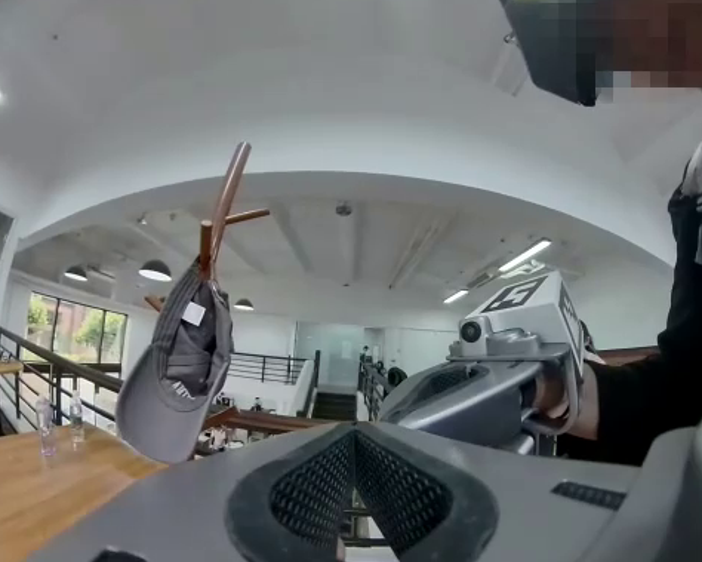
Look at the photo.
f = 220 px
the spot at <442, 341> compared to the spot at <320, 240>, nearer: The spot at <320, 240>
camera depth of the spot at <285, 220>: 13.8 feet
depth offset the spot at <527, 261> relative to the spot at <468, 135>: 6.4 feet
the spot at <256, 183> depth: 3.9 feet
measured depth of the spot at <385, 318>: 22.9 feet
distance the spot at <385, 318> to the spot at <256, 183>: 20.5 feet
